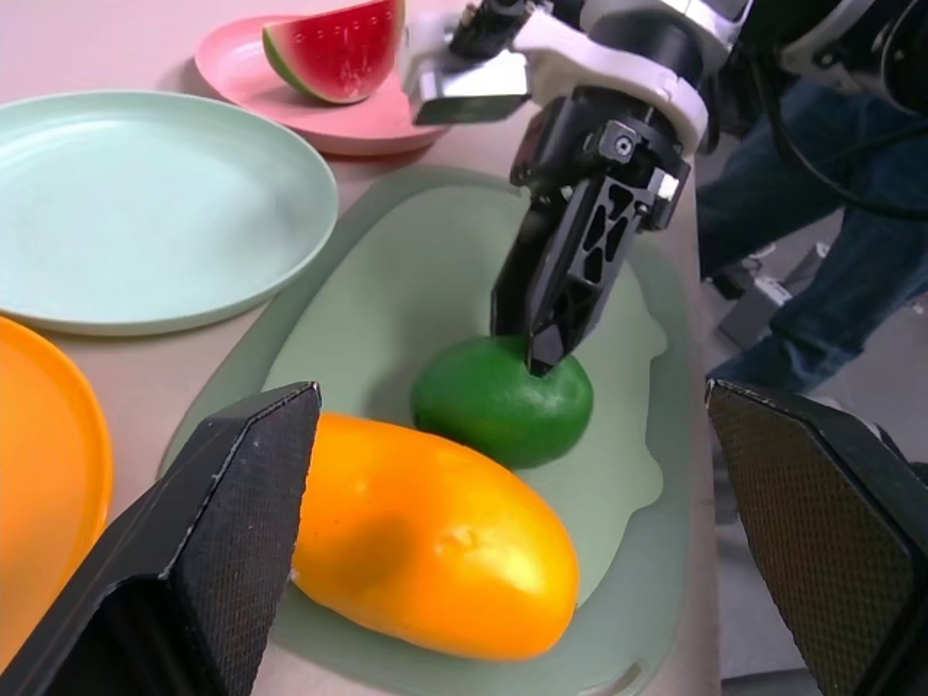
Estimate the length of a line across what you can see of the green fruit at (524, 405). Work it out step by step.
Real size ≈ 5.8 cm
Edge pixels: (428, 364), (583, 430)
Size in pixels = √((583 - 428)² + (430 - 364)²) = 168 px
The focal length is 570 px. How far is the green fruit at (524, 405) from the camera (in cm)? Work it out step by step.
Depth = focal length × real size / size in pixels = 570 × 5.8 / 168 = 19.7 cm
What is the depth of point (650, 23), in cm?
20.3
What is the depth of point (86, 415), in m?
0.175
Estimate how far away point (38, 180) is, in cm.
26.1
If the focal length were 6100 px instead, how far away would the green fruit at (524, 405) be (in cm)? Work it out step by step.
Depth = focal length × real size / size in pixels = 6100 × 5.8 / 168 = 210.6 cm
